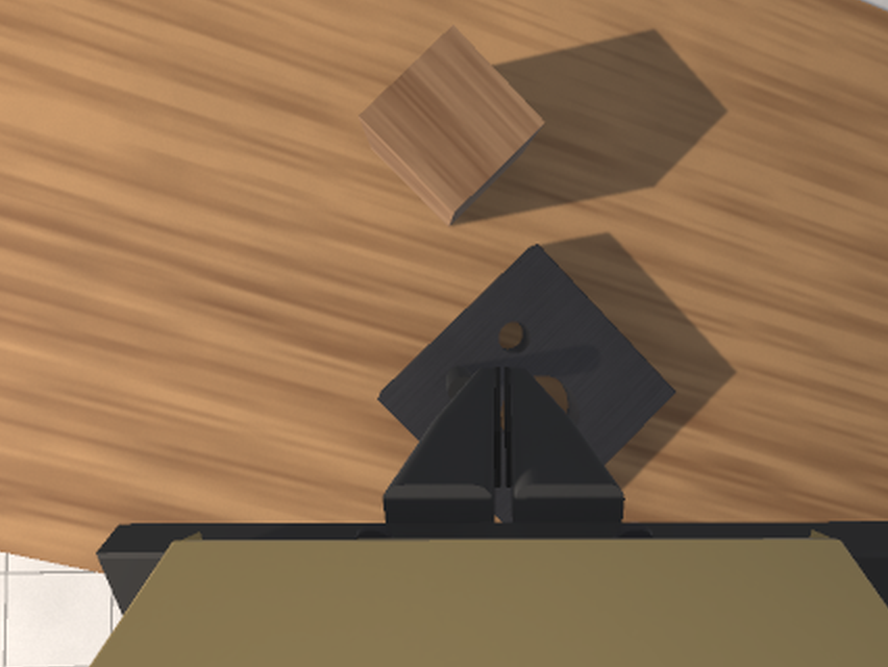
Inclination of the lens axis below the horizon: 85 deg
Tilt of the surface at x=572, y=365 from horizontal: 0 deg
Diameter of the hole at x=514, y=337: 0.011 m
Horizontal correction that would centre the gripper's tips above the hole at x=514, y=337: 0.015 m
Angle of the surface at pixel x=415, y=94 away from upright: 90 deg
